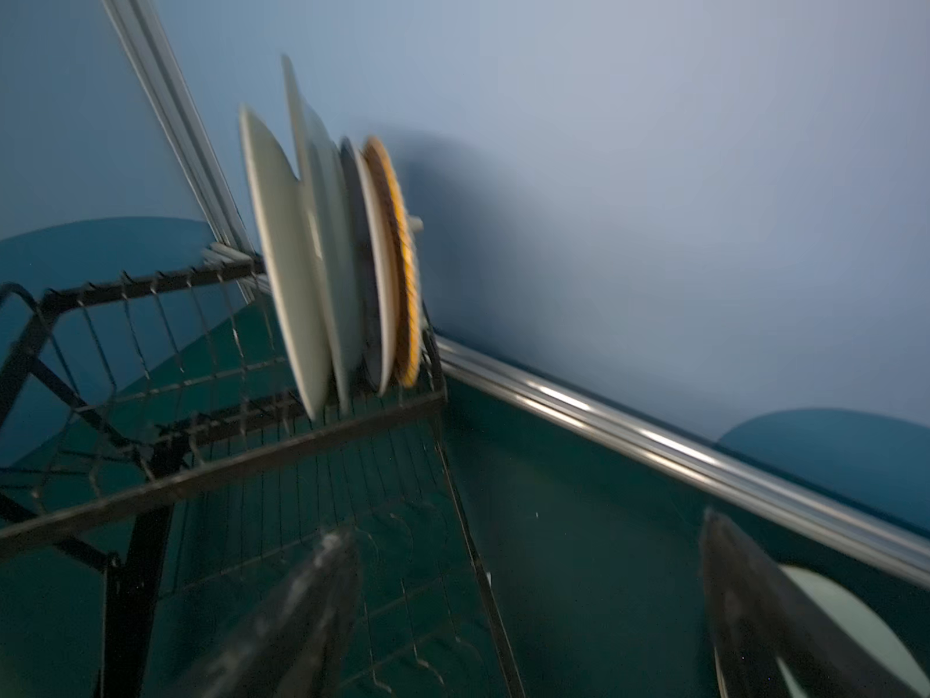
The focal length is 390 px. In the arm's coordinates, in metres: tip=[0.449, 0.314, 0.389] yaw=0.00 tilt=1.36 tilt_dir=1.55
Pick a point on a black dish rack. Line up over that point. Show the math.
Black dish rack: at (185, 483)
Spot straight below the gripper: below the picture
Error right in the picture ≈ -0.179 m
Error up in the picture ≈ 0.079 m
Picture right, in the arm's axes = (cos(yaw), sin(yaw)) = (cos(0.00), sin(0.00)) = (1.000, 0.000)
Picture up, in the arm's axes = (-sin(yaw), cos(yaw)) = (0.000, 1.000)
Move = error right · picture right + error up · picture up = -0.179 · (1.000, 0.000) + 0.079 · (0.000, 1.000) = (-0.179, 0.079) m
New position = tip + move = (0.449, 0.314) + (-0.179, 0.079) = (0.270, 0.393) m
Distance to move = √((-0.179)² + 0.079²) = 0.196 m
Already lined up (within 0.02 m)? 0.196 ≥ 0.02, so no
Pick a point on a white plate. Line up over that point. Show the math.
White plate: at (286, 263)
Spot straight below the gripper: below the picture
Error right in the picture ≈ -0.113 m
Error up in the picture ≈ 0.127 m
Picture right, in the arm's axes = (cos(yaw), sin(yaw)) = (cos(0.00), sin(0.00)) = (1.000, 0.000)
Picture up, in the arm's axes = (-sin(yaw), cos(yaw)) = (0.000, 1.000)
Move = error right · picture right + error up · picture up = -0.113 · (1.000, 0.000) + 0.127 · (0.000, 1.000) = (-0.113, 0.127) m
New position = tip + move = (0.449, 0.314) + (-0.113, 0.127) = (0.336, 0.441) m
Distance to move = √((-0.113)² + 0.127²) = 0.170 m
Already lined up (within 0.02 m)? 0.170 ≥ 0.02, so no
